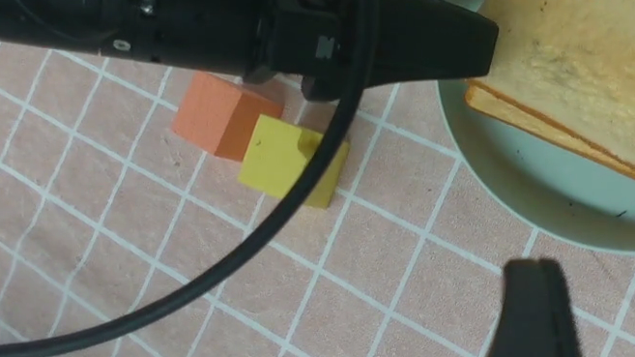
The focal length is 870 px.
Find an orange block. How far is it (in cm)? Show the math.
Position in the image: (220, 107)
Edges: (183, 100), (252, 132)
Apparent size = sqrt((252 - 183)^2 + (132 - 100)^2) = 76 px
True size: about 4.0 cm
Distance = focal length * true size / apparent size = 870 * 4.0 / 76 = 45.8 cm
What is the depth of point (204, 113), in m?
0.444
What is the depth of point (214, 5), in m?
0.275
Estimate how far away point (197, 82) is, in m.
0.450
